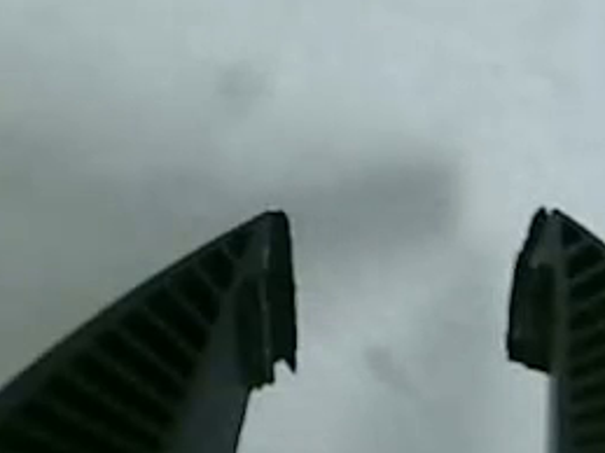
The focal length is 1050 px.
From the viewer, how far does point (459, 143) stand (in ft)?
0.47

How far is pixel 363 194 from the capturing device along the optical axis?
0.477 ft

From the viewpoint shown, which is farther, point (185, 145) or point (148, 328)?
point (185, 145)

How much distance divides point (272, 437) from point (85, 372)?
0.06 metres

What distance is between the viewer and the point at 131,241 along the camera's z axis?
146 millimetres

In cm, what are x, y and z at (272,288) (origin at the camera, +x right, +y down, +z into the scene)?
(-0.4, 0.7, 12.4)

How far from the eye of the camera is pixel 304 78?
0.14 m

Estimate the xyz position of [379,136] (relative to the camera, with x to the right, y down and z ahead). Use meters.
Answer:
(0.010, -0.012, 0.142)

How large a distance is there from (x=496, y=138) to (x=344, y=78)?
23mm

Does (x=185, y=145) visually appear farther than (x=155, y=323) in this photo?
Yes

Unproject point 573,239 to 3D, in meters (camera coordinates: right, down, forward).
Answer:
(0.032, 0.002, 0.125)

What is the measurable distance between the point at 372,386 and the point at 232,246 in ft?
0.14

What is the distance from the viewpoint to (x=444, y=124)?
14.2cm

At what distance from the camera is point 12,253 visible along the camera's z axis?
145 mm

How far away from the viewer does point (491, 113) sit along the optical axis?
0.14 meters

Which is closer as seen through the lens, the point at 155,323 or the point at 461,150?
the point at 155,323

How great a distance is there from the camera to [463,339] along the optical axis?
15.5cm

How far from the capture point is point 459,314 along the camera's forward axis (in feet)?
0.50

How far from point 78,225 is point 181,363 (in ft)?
0.15
